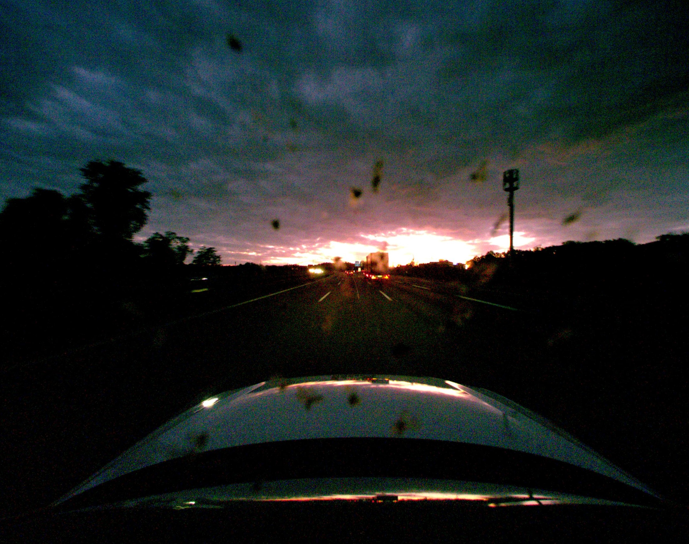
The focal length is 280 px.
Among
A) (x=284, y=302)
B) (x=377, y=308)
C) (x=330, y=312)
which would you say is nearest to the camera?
(x=330, y=312)

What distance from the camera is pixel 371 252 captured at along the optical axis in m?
37.1

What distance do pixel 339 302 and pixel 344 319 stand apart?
16.2ft

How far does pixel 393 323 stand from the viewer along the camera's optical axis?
793cm

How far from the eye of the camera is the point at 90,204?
58972 mm

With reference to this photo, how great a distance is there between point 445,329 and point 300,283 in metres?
29.0

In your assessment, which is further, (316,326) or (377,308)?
(377,308)

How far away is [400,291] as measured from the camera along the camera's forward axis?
744 inches

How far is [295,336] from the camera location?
657 centimetres

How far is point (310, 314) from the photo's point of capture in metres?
9.84

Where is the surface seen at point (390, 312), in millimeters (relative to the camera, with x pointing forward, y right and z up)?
(10047, 1684, -1440)

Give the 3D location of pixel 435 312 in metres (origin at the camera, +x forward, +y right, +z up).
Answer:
(9.49, 3.15, -1.39)

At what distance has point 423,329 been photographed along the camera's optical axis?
6.98 metres

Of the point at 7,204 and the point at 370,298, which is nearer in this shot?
the point at 370,298

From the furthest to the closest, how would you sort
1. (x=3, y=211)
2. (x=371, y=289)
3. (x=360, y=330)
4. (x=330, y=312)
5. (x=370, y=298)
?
(x=3, y=211), (x=371, y=289), (x=370, y=298), (x=330, y=312), (x=360, y=330)

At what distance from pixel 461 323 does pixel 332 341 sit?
3767 millimetres

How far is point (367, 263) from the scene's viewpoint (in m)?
46.0

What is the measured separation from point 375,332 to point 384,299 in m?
7.38

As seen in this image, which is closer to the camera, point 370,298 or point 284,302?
point 284,302

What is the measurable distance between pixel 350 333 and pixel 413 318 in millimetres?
2694

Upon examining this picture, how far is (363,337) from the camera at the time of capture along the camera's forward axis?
6.30m

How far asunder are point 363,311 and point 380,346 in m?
4.92

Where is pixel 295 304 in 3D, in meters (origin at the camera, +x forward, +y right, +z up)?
(13.07, -2.25, -1.53)
